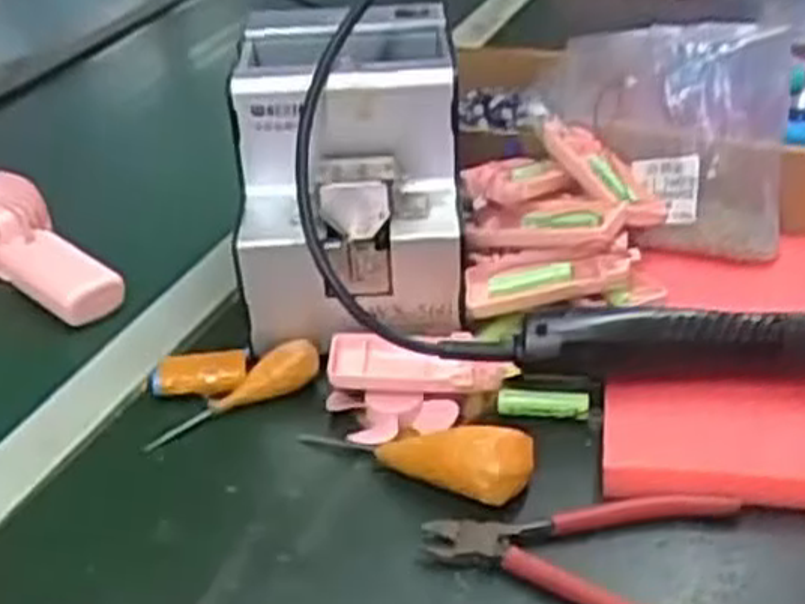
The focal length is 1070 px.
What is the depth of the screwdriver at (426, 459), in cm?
55.0
